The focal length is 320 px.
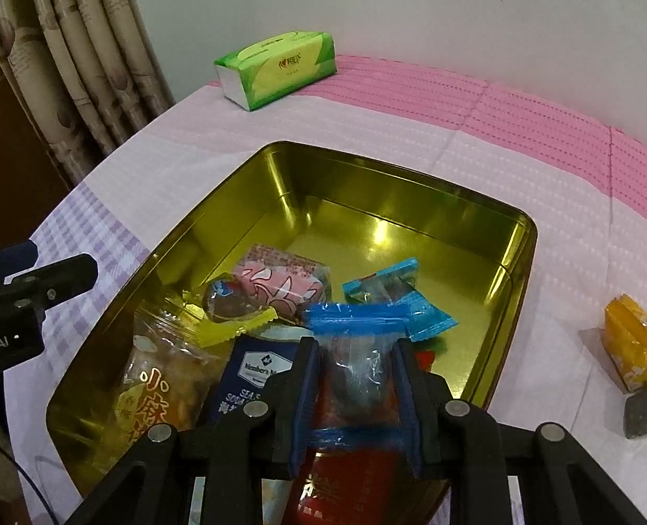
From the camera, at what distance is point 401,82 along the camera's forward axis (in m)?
0.34

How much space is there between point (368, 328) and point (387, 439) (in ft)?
0.13

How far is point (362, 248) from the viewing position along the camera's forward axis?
19.8 centimetres

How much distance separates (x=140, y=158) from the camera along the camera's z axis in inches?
13.58

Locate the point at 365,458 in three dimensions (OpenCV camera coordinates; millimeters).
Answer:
(16, 82, 117)

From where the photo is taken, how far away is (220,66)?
0.34 m

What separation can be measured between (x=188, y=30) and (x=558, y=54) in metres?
0.77

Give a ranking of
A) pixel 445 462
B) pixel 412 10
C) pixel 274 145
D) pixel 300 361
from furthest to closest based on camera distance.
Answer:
pixel 412 10 → pixel 274 145 → pixel 300 361 → pixel 445 462

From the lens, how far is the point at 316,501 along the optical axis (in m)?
0.11

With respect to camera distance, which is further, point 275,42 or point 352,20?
point 352,20

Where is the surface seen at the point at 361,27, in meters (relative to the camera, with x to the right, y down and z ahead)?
(0.046, -0.336, 0.371)

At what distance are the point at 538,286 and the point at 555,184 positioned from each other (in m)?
0.10

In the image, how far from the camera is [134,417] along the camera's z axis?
12.0cm

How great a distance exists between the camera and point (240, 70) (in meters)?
0.31

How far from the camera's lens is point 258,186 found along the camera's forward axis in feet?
0.70

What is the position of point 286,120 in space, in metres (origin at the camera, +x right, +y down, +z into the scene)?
(-0.041, -0.149, 0.318)

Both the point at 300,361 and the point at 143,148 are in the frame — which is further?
the point at 143,148

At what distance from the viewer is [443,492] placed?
7.8 cm

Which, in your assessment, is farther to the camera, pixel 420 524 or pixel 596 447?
pixel 596 447

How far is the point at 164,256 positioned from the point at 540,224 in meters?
0.24

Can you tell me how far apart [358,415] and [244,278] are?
9.3 centimetres

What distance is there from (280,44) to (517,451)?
1.388ft

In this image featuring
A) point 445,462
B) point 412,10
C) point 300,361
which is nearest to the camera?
point 445,462
